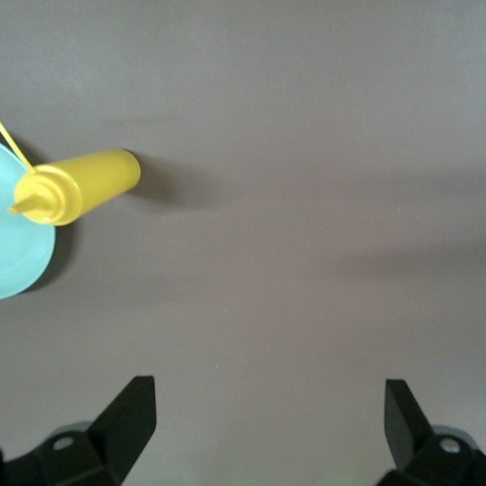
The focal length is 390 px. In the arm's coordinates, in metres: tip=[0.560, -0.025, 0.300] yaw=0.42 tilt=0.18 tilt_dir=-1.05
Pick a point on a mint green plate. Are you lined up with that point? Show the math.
Mint green plate: at (11, 245)
Where the gripper would land: (282, 221)
Offset right in the image ≈ -0.315 m
Offset up in the image ≈ -0.023 m
Image right, in the arm's axes = (cos(yaw), sin(yaw)) = (cos(0.42), sin(0.42)) = (0.913, 0.408)
Image up, in the arm's axes = (-sin(yaw), cos(yaw)) = (-0.408, 0.913)
Move = offset right * image right + offset up * image up = -0.315 * (0.913, 0.408) + (-0.023) * (-0.408, 0.913) = (-0.278, -0.150) m
Target = tip + move = (0.560, -0.025) + (-0.278, -0.150) = (0.282, -0.175) m
Length of the move = sqrt((-0.278)^2 + (-0.150)^2) = 0.316 m
Lined up (within 0.02 m)? 0.316 >= 0.02, so no
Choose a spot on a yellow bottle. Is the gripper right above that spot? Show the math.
Yellow bottle: at (55, 192)
Where the gripper would land: (282, 221)
Offset right in the image ≈ -0.167 m
Offset up in the image ≈ 0.059 m
Image right, in the arm's axes = (cos(yaw), sin(yaw)) = (cos(0.42), sin(0.42)) = (0.913, 0.408)
Image up, in the arm's axes = (-sin(yaw), cos(yaw)) = (-0.408, 0.913)
Move = offset right * image right + offset up * image up = -0.167 * (0.913, 0.408) + 0.059 * (-0.408, 0.913) = (-0.177, -0.014) m
Target = tip + move = (0.560, -0.025) + (-0.177, -0.014) = (0.383, -0.039) m
Length of the move = sqrt((-0.177)^2 + (-0.014)^2) = 0.178 m
Lined up (within 0.02 m)? 0.178 >= 0.02, so no
